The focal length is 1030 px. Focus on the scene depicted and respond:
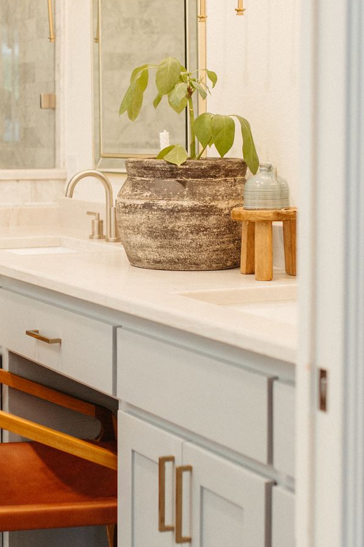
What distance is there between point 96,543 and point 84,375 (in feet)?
2.21

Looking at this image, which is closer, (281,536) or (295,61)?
(281,536)

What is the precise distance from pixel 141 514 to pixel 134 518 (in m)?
0.03

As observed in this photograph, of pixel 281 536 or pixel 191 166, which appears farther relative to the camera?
pixel 191 166

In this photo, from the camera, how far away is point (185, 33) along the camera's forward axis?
2632mm

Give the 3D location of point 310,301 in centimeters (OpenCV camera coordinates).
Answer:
(13, 3, 110)

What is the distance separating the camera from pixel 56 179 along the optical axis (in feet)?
11.2

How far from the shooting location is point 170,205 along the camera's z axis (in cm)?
224

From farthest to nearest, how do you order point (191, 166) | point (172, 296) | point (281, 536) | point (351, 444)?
point (191, 166), point (172, 296), point (281, 536), point (351, 444)

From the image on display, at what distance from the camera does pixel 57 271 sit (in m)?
2.23

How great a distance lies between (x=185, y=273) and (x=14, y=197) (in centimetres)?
130

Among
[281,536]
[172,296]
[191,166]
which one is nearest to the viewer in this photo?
[281,536]

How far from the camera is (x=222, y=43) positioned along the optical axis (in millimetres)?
2514

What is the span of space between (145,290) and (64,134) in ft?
5.13

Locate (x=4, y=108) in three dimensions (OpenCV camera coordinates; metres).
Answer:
(-0.62, -0.57, 3.53)

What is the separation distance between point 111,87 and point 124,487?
58.5 inches

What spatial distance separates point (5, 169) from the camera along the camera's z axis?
11.3ft

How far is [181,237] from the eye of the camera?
7.40 ft

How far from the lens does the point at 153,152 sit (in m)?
2.88

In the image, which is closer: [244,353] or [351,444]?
[351,444]

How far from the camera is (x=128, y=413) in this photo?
6.20ft

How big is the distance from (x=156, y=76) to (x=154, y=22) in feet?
1.83

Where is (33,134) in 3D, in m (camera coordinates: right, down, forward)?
(-0.51, -0.47, 3.48)
